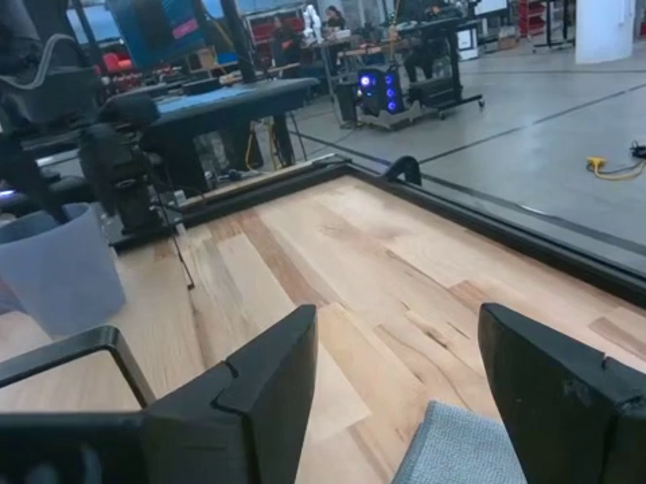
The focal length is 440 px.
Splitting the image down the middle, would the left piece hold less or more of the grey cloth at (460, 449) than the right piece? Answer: Less
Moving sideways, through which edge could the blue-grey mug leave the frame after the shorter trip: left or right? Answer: Left
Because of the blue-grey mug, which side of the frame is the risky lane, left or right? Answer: Left
